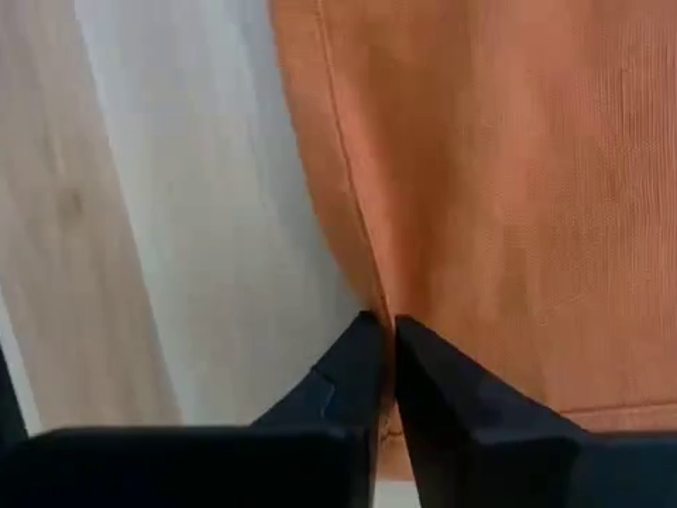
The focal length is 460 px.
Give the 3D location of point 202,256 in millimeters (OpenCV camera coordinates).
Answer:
(-35, 1, 119)

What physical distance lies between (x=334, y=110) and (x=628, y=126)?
64 millimetres

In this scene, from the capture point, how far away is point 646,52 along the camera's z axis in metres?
0.093

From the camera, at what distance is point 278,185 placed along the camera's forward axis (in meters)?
0.112

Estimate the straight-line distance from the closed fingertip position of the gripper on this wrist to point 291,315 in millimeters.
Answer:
26

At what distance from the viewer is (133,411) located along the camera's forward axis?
13.2cm

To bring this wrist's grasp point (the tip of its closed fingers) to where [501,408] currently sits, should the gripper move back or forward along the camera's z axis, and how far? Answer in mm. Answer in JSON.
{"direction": "back", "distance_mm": 47}

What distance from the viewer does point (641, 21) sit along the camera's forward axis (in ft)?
0.303

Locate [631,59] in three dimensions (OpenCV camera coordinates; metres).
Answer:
(0.061, -0.041, 0.094)

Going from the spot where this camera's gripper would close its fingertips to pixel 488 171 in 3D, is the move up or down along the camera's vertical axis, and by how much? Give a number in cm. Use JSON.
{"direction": "up", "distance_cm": 3.7}

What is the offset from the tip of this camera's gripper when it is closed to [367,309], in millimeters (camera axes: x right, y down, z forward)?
(-6, -5, 3)

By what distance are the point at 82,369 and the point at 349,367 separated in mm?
97

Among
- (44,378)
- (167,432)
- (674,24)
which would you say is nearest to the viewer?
(167,432)

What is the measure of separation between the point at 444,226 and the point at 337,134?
33 millimetres

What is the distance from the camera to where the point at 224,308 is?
0.394 ft

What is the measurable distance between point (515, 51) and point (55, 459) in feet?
0.344

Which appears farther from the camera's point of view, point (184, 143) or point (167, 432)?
point (184, 143)

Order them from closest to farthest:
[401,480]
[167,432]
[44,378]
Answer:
[167,432] → [401,480] → [44,378]

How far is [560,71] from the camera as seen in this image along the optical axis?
0.319 feet

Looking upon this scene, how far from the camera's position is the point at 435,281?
0.357 ft

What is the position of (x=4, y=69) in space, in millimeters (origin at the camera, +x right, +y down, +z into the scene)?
(-88, -49, 121)

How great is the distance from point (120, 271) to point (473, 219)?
0.306ft

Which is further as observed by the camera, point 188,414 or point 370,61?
point 188,414

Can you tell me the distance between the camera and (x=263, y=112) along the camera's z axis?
10.9cm

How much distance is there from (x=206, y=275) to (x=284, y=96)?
0.162ft

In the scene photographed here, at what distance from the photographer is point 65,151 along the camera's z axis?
0.122 metres

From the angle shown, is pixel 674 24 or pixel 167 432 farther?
pixel 674 24
